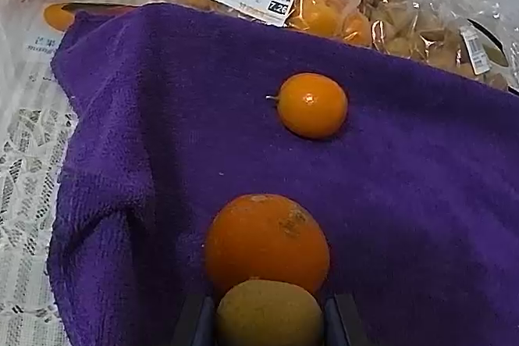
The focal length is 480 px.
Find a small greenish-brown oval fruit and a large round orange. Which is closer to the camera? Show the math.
Small greenish-brown oval fruit: pixel (268, 326), depth ~ 10.9 cm
Large round orange: pixel (260, 234), depth ~ 14.7 cm
Comparison: 10.9 < 14.7
Closer to the camera: small greenish-brown oval fruit
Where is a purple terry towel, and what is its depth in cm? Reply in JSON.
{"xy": [455, 212], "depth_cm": 23.6}
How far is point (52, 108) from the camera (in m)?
0.20
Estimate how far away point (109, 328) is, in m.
0.11
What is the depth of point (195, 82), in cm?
21.8
